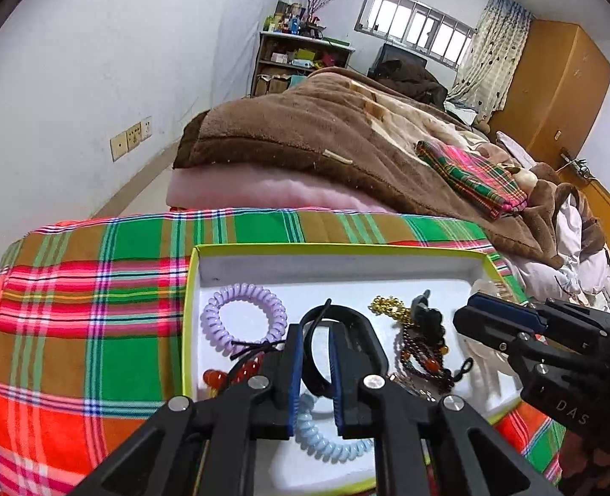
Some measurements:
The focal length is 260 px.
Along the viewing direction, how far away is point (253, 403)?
Close to 69 mm.
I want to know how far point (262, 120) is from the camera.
Maybe 333 mm.
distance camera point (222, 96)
Close to 1442 mm.
